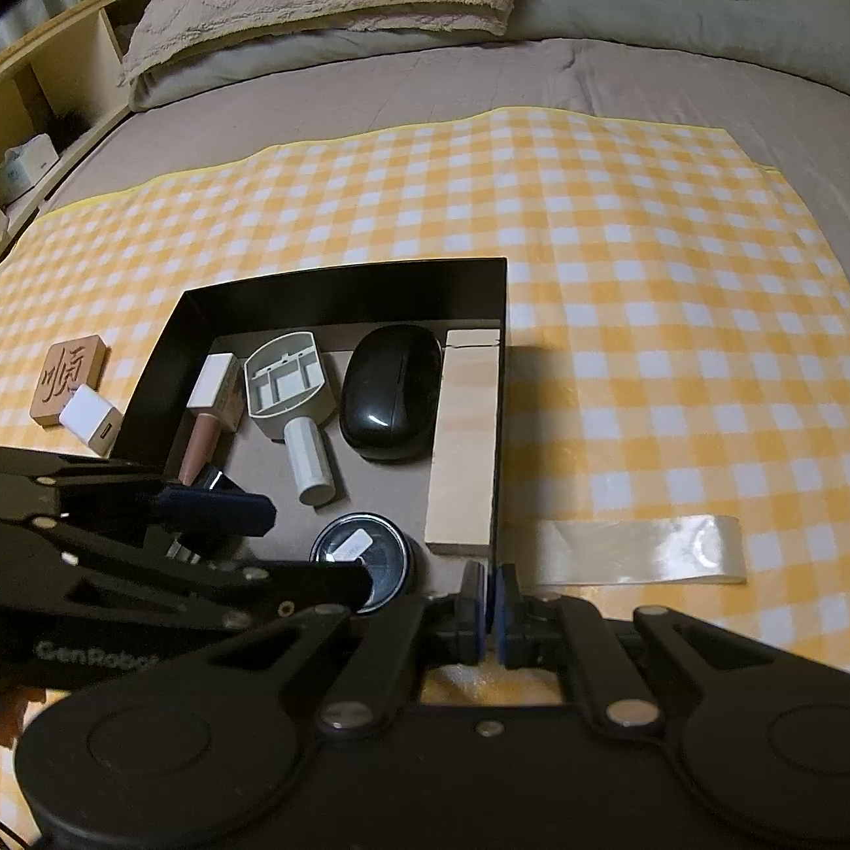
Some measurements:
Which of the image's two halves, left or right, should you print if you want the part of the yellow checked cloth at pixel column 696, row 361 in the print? Right.
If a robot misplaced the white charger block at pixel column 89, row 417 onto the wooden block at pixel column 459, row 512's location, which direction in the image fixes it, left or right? Left.
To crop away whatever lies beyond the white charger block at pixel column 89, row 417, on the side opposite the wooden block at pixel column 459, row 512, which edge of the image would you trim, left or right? Left.
